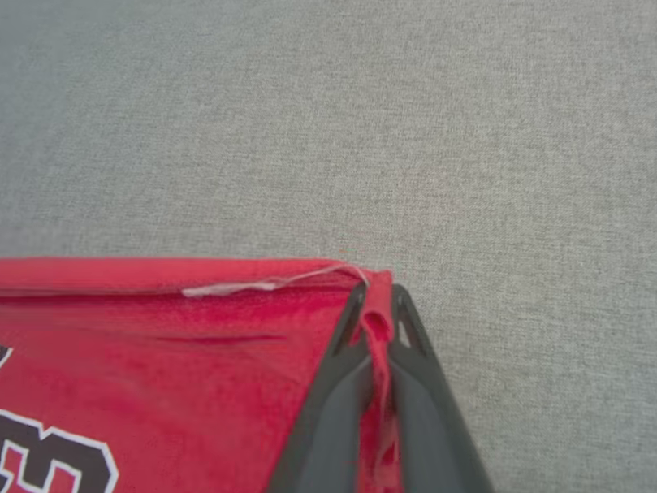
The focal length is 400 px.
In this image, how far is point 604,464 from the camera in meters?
0.13

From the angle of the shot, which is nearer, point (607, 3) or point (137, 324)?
point (137, 324)

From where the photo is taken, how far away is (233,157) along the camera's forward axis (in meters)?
0.22

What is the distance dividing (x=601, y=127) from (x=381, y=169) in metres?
0.11

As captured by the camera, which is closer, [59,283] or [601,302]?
[601,302]

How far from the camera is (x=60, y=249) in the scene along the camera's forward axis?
0.22 metres

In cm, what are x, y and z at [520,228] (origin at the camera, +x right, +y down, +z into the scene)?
(8.4, -0.8, 16.8)

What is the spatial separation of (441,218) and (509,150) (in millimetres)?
48

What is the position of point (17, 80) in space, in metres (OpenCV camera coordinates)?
(-0.216, -0.116, 0.292)

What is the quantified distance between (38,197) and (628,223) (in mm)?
304

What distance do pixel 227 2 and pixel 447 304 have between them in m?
0.25

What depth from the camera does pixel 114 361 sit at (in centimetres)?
18.7

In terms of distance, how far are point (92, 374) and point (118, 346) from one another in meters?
0.02

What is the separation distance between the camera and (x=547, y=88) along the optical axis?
19.2 centimetres

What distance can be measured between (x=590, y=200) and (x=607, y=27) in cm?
10.9

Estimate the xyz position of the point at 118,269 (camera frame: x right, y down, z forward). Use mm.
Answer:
(-95, 11, 190)

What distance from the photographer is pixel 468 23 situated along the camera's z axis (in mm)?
221

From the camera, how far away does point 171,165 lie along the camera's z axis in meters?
0.22

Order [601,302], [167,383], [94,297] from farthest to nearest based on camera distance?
[94,297], [167,383], [601,302]

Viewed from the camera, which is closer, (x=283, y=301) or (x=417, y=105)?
(x=283, y=301)

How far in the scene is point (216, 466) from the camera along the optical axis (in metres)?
0.16

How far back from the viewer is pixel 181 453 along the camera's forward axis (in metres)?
0.17

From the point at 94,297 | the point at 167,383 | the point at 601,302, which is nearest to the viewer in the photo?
the point at 601,302
